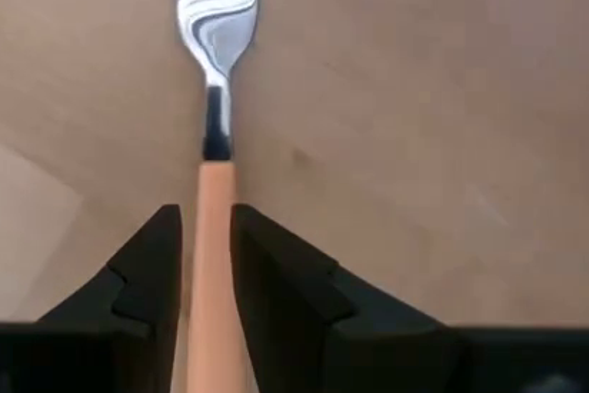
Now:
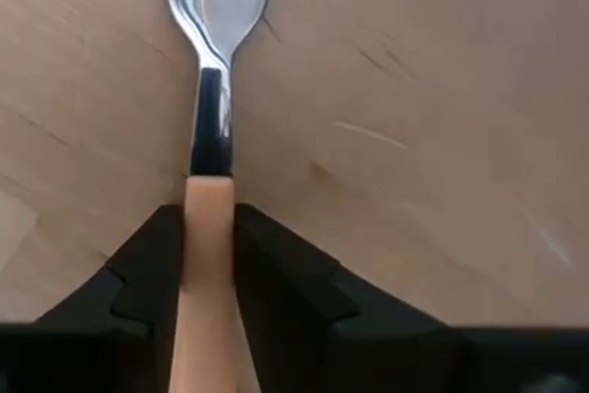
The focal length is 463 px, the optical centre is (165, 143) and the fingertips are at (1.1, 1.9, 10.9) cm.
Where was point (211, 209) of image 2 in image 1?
[219, 189]
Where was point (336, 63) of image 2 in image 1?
[310, 74]
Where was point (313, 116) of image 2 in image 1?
[294, 113]
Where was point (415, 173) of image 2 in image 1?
[377, 157]
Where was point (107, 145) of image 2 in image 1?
[136, 140]
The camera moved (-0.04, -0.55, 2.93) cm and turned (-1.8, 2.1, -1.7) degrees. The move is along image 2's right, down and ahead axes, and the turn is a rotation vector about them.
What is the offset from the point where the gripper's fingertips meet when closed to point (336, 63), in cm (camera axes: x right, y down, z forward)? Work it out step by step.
Same point in image 1: (310, 74)
Lens distortion: small
With the camera's turn undone = (310, 74) rotated by (1.8, -2.1, 1.7) degrees = (294, 64)
Disparity in x = 294 - 336 = -42 px
Pixels from centre = 294 - 165 = 129 px
Depth = (focal length * move right - pixels from centre * move ahead) / disparity = (463 * (-0.04) - 129 * 2.93) / (-42) = (-18.52 - 377.97) / (-42) = -396.49 / (-42) = 9.4 cm
Right of the camera = (x - centre x) * depth / focal length = (336 - 165) * 9.4 / 463 = 3.5 cm
Down from the camera = (y - centre y) * depth / focal length = (63 - 143) * 9.4 / 463 = -1.6 cm
From the fingertips = (right, down, depth) - fingertips = (3.5, -1.6, 9.4) - (1.1, 1.9, 10.9) = (2.4, -3.5, -1.5) cm
Would closing now pinch that exact spot? no
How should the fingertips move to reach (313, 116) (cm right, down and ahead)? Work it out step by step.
Same point in image 1: (294, 113)
Lens distortion: small
With the camera's turn undone = (294, 113) rotated by (1.8, -2.1, 1.7) degrees = (277, 102)
Disparity in x = 277 - 313 = -36 px
Pixels from centre = 277 - 165 = 112 px
Depth = (focal length * move right - pixels from centre * move ahead) / disparity = (463 * (-0.04) - 112 * 2.93) / (-36) = (-18.52 - 328.16) / (-36) = -346.68 / (-36) = 9.6 cm
Right of the camera = (x - centre x) * depth / focal length = (313 - 165) * 9.6 / 463 = 3.1 cm
Down from the camera = (y - centre y) * depth / focal length = (116 - 143) * 9.6 / 463 = -0.6 cm
From the fingertips = (right, down, depth) - fingertips = (3.1, -0.6, 9.6) - (1.1, 1.9, 10.9) = (2.0, -2.5, -1.3) cm
Would closing now pinch that exact spot? no
